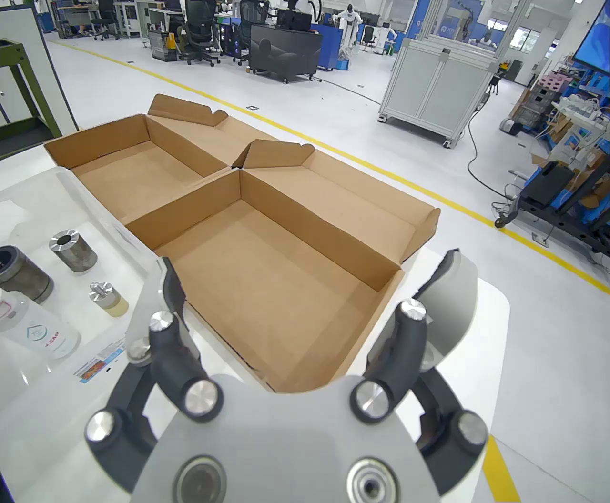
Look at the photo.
What depth does the camera see the point at 532,322 at?
A. 1.549m
B. 1.105m
B.

What depth does the camera see the point at 56,364 at?
A. 0.247m
B. 0.175m
A.

What depth does the camera see the point at 446,304 at?
A. 0.083m
B. 0.171m
C. 0.351m
D. 0.041m
A.

